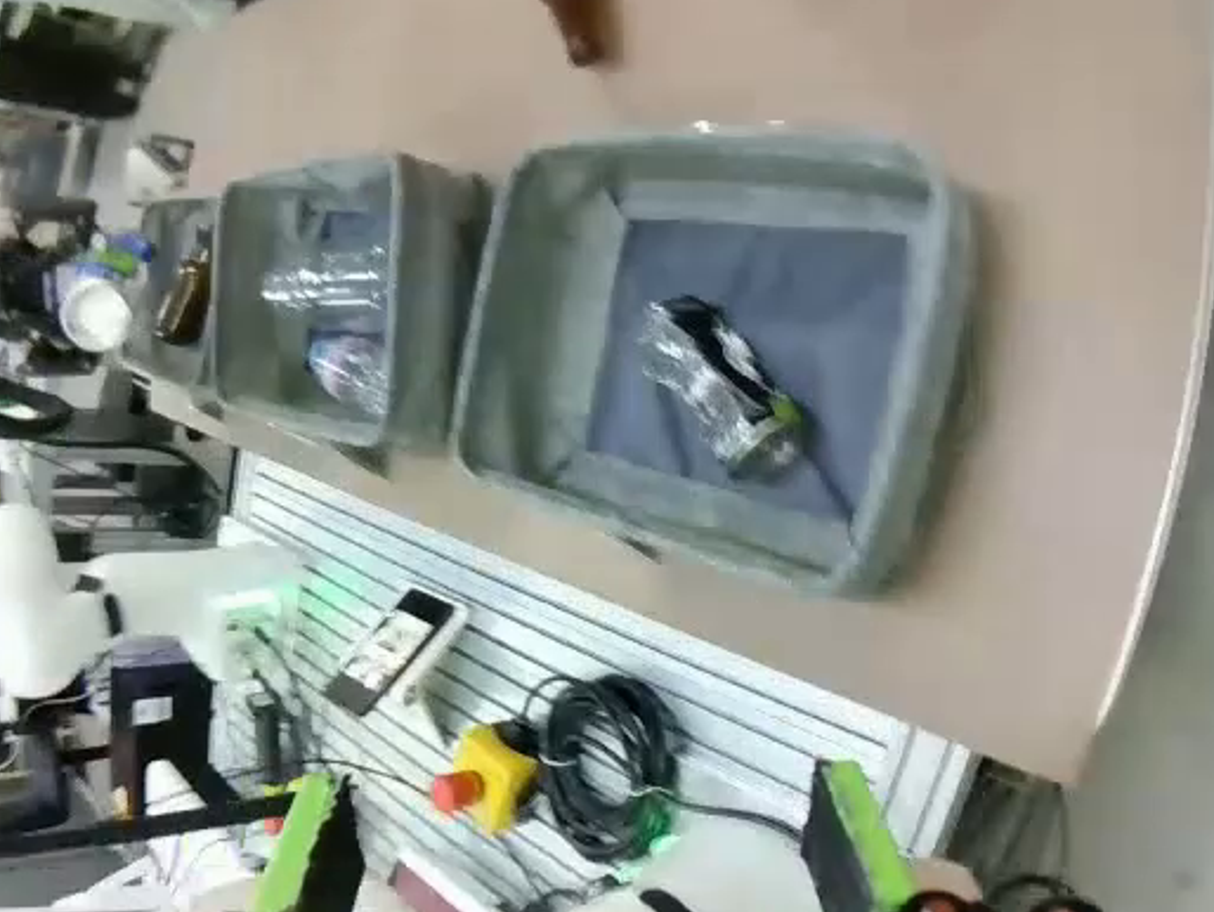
Operator: If I'm looking through this camera, how far away is the basket?
Options: 82.4cm | 55.3cm | 183.5cm | 123.0cm
Robot: 55.3cm
Operator: What is the longest dimension of the dark can?
Options: 12.1cm | 21.8cm | 39.1cm
Robot: 12.1cm
Operator: Range to the dark can?
Options: 78.5cm | 26.4cm | 45.6cm
Robot: 45.6cm
